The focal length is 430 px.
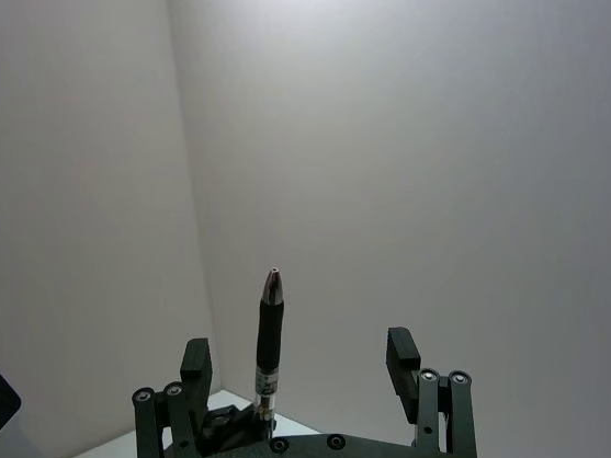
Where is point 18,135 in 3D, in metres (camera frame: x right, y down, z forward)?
(-0.492, -0.160, 0.710)

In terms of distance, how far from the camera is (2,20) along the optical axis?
26.93 inches

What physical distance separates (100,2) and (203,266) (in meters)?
0.57

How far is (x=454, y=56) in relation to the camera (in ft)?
1.70

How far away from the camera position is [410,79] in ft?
1.85

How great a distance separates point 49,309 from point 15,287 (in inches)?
2.75

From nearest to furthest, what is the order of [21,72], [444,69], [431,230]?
[444,69] < [431,230] < [21,72]

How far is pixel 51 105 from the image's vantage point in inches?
29.16

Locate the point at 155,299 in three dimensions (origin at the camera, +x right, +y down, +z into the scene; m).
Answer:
(-0.315, 0.148, 0.895)

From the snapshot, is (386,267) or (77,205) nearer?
(386,267)

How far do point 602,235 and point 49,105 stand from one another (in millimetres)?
841

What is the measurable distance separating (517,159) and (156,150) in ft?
2.21

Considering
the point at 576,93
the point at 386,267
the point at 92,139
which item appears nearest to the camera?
the point at 576,93

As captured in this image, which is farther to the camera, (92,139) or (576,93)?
(92,139)

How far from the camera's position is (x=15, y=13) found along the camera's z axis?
2.285 feet

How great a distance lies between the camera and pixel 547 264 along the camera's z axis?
489 millimetres

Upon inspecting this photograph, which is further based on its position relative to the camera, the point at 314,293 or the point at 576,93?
the point at 314,293

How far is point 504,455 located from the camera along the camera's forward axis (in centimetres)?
56.3

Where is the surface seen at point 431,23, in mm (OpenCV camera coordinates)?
(155, -253, 529)

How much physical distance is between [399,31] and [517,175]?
0.24 metres

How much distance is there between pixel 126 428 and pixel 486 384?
0.70m

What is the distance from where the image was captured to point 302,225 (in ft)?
2.46

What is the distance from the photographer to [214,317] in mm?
1003
